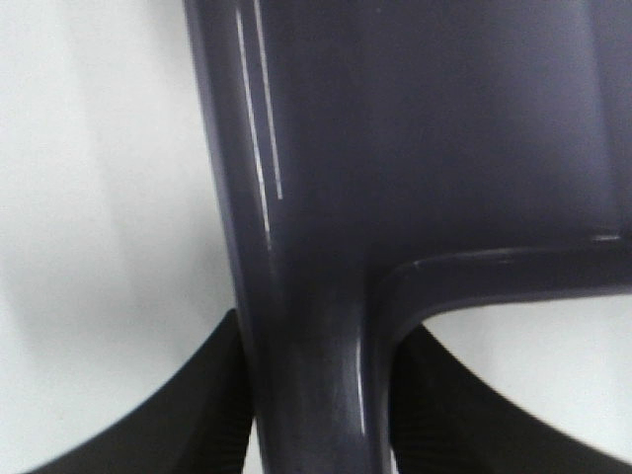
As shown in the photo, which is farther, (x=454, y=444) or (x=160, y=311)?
(x=160, y=311)

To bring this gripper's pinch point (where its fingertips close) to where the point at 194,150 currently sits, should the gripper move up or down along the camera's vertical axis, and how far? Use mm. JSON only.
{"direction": "up", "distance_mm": 48}

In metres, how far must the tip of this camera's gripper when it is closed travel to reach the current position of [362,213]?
0.03

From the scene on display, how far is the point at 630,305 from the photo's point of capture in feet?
0.45

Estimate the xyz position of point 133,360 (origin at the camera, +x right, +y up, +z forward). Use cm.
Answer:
(-5.4, -4.4, 14.8)

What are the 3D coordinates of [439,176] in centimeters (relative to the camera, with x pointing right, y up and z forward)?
(3.1, 1.0, 12.0)

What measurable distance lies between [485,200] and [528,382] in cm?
6.1

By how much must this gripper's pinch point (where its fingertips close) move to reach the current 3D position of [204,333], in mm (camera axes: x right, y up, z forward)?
(-32, -3, 23)

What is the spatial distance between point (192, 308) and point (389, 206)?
65mm

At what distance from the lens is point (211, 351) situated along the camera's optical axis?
9.5 cm

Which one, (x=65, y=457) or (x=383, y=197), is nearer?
(x=65, y=457)

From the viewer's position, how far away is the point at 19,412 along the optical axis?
155 mm

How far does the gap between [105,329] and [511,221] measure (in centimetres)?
11.7

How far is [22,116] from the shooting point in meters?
0.12

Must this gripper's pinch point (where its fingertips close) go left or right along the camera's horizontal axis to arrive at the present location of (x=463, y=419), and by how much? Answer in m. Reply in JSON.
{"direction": "right", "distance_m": 0.022}

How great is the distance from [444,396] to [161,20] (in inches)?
3.96

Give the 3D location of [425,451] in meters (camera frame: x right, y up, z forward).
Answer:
(0.019, -0.040, 0.083)

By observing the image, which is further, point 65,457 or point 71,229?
point 71,229

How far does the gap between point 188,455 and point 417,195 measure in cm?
8.0

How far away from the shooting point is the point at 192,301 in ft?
0.46

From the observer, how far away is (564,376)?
0.472 feet

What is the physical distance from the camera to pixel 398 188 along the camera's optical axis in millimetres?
120

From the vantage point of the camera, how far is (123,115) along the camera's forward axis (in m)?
0.12

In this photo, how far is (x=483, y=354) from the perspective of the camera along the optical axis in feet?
0.47

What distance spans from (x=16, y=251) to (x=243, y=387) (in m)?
0.08
